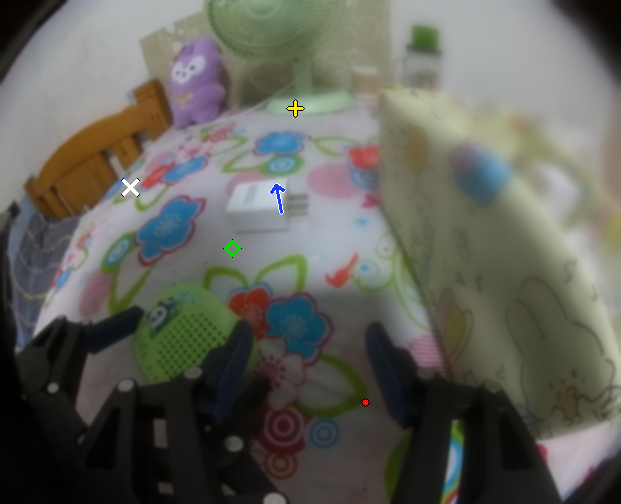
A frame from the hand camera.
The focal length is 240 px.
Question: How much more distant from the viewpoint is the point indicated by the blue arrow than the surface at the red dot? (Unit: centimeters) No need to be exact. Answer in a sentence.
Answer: The difference in camera distance, the point indicated by the blue arrow minus the surface at the red dot, is 7 centimetres.

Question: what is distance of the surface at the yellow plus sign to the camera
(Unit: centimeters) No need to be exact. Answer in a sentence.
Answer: The camera is separated from the surface at the yellow plus sign by 35 centimetres.

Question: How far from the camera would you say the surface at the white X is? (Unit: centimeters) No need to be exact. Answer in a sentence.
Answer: The surface at the white X appears at a camera distance of 28 centimetres.

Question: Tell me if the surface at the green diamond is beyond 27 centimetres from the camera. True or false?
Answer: false

